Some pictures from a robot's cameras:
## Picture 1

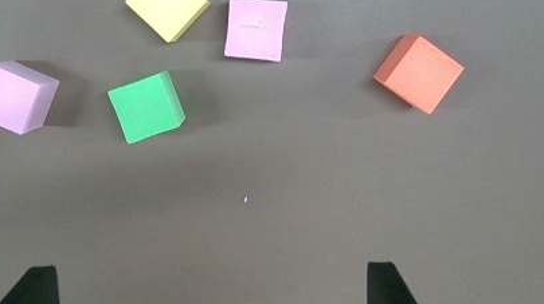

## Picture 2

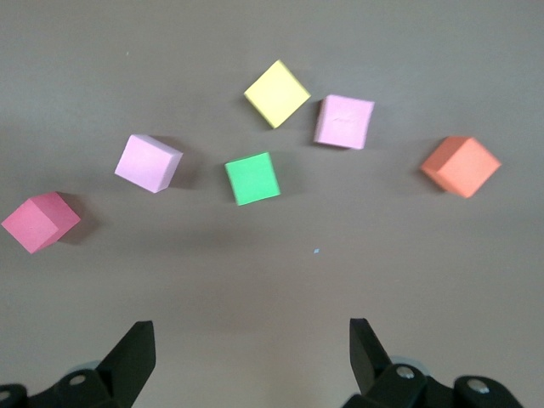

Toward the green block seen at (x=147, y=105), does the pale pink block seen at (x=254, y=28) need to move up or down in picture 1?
down

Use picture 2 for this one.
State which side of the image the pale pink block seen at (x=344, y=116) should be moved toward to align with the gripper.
left

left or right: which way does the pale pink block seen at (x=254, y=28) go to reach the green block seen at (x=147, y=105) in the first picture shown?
left

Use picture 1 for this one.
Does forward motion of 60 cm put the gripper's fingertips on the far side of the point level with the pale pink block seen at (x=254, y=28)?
Yes

